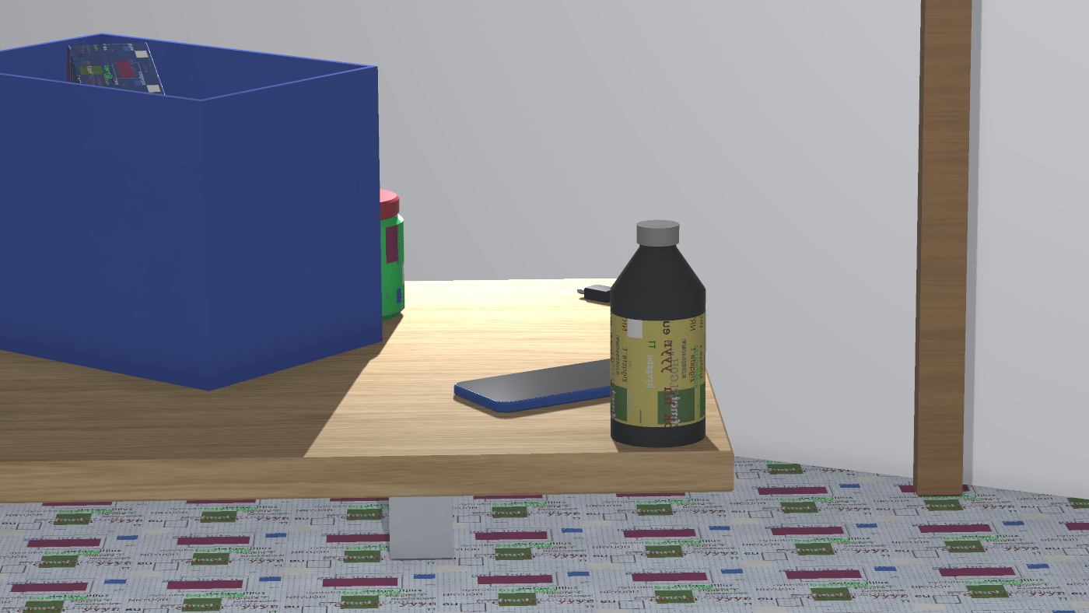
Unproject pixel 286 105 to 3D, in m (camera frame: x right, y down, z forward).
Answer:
(-0.195, -0.152, 2.754)

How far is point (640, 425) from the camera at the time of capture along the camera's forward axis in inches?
100.74

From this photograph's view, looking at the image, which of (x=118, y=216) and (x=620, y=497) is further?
(x=620, y=497)

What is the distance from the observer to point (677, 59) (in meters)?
5.781

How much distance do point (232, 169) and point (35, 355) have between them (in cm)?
24.9

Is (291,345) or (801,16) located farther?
(801,16)

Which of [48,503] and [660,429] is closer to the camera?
[660,429]

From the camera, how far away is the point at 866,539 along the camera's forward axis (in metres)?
5.414

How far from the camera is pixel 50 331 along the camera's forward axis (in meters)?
2.823

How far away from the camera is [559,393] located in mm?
2680

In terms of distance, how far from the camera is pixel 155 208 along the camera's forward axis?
2.728 meters

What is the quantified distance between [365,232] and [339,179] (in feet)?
0.184

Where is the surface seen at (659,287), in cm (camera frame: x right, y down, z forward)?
(8.0, -1.3, 253.9)

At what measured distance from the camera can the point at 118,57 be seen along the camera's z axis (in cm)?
289.2

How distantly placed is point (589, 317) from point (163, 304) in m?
0.390

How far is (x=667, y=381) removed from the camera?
2549 mm

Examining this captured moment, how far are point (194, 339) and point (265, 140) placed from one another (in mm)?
159

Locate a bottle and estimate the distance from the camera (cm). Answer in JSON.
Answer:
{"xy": [657, 345], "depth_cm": 254.3}
